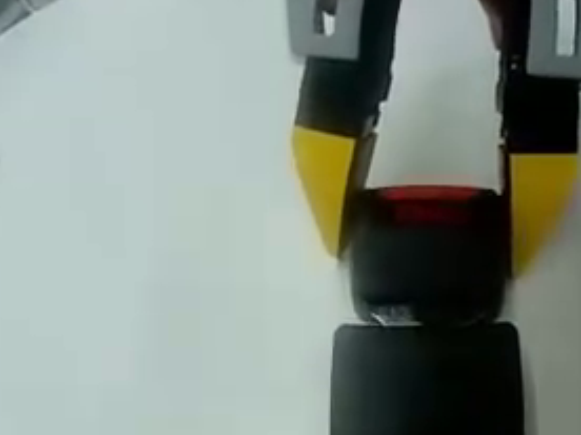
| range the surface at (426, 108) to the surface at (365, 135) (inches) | 3 |
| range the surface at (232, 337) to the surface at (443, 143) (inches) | 5 |
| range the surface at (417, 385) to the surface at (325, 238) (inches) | 3 |
